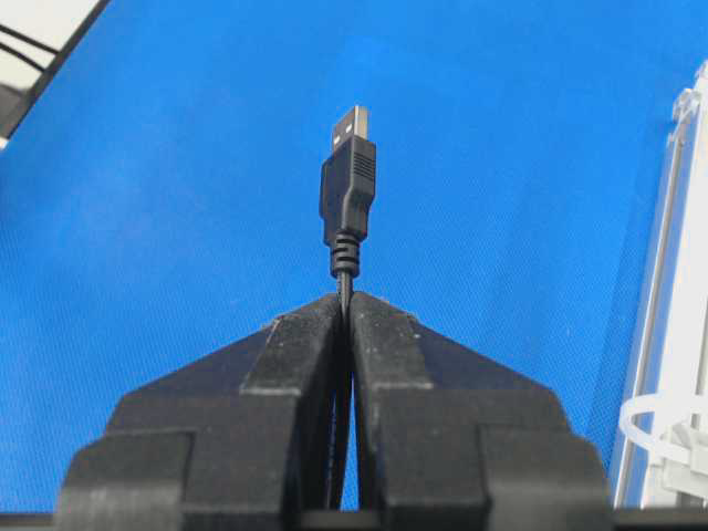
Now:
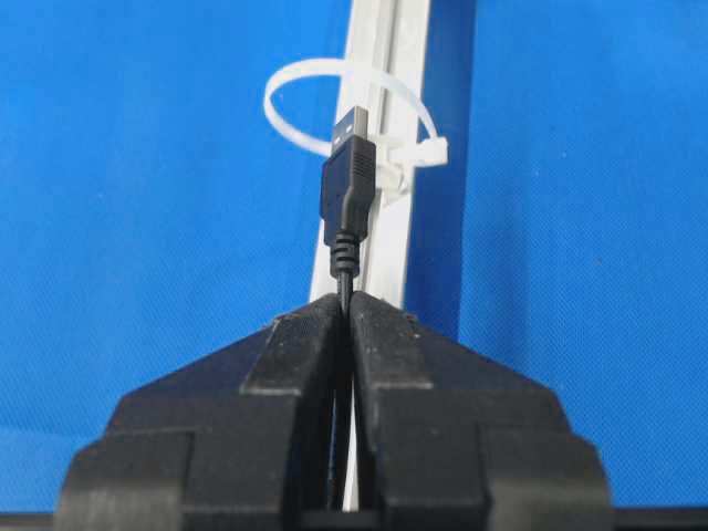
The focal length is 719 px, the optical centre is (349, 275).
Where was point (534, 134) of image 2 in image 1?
out of view
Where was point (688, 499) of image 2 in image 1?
out of view
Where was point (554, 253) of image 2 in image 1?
out of view
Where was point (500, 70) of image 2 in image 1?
out of view
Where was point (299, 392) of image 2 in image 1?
on the gripper
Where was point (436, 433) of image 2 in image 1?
on the gripper
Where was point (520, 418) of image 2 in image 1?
on the gripper
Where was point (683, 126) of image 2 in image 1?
out of view
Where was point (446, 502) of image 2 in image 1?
on the gripper
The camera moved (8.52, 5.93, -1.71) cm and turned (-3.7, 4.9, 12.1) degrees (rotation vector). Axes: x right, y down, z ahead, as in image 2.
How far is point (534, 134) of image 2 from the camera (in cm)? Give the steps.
Same point in image 1: out of view, so can't triangulate
Estimated depth ≈ 28.6 cm
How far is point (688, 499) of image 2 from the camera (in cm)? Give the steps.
Same point in image 1: out of view, so can't triangulate
Estimated depth ≈ 23.0 cm
